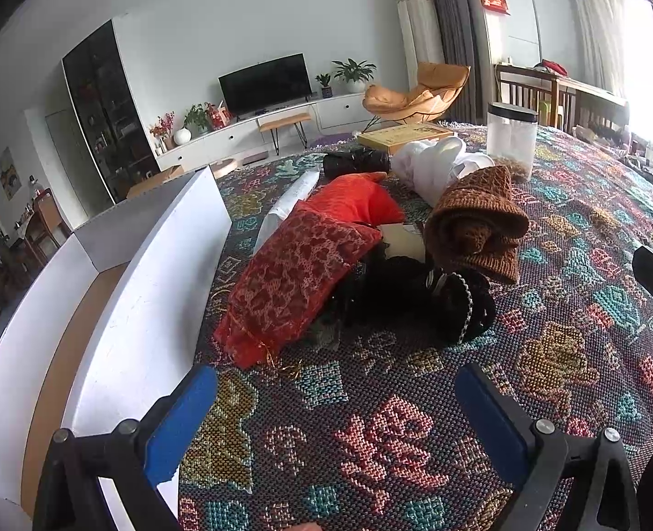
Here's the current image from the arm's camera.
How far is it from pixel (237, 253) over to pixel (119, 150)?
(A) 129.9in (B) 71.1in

A

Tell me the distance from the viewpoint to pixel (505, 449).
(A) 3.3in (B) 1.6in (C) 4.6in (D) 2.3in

D

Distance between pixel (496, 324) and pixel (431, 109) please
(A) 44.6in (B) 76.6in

B

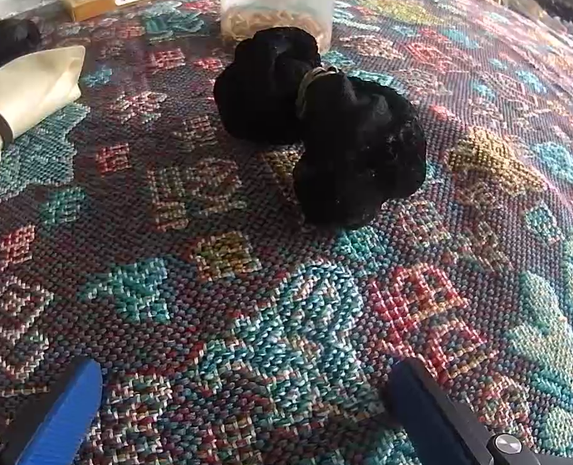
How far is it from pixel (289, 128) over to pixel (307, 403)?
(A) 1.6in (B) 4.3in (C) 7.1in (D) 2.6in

B

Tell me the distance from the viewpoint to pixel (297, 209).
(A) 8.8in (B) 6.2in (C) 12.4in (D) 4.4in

B

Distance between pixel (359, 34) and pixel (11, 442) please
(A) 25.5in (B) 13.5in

B

